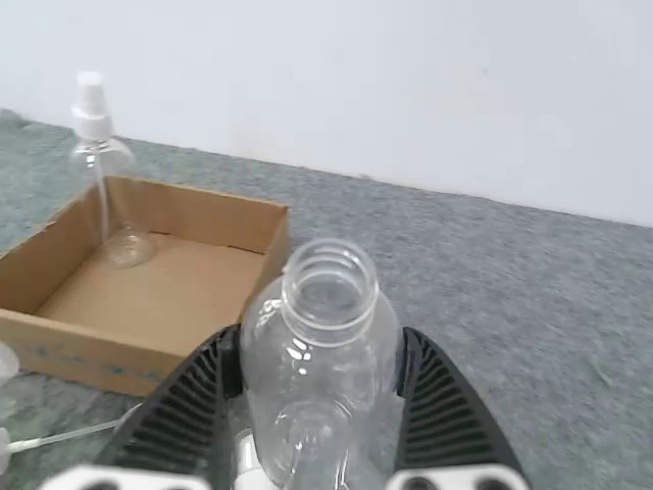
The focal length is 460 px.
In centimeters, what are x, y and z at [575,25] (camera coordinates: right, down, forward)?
(20.7, -19.1, 39.8)

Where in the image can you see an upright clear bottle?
(327,307)

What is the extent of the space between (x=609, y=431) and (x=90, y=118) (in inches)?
15.32

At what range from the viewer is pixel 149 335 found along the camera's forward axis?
1.042 ft

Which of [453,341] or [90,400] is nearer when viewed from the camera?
[90,400]

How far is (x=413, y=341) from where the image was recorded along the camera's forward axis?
121mm

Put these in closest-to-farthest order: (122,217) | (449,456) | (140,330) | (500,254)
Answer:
1. (449,456)
2. (140,330)
3. (122,217)
4. (500,254)

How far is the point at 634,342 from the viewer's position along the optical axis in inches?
14.05

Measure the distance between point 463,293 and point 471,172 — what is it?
0.166 m

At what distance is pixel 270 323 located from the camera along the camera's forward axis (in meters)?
0.117

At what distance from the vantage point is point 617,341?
14.03 inches

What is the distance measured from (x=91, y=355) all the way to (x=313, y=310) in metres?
0.203

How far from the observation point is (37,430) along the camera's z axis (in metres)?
0.259

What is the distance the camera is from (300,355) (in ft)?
0.377

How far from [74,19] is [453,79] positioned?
381mm

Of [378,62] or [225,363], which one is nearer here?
[225,363]

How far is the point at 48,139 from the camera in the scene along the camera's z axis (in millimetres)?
518

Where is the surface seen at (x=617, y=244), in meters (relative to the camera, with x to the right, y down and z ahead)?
(0.279, -0.001, 0.458)
